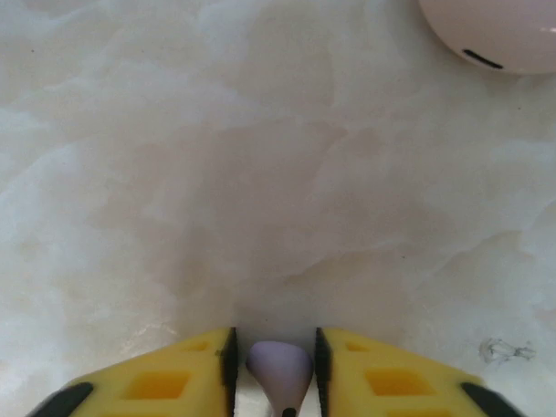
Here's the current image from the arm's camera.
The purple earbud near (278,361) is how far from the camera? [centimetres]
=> The depth is 9.0 cm.
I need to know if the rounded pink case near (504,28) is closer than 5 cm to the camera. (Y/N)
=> N
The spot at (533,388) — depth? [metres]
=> Close to 0.092 m.
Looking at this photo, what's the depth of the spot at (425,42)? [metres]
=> Close to 0.081 m.
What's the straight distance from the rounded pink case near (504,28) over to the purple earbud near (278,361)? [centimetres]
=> It comes to 8.6 cm.
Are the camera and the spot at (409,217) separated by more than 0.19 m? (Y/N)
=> N
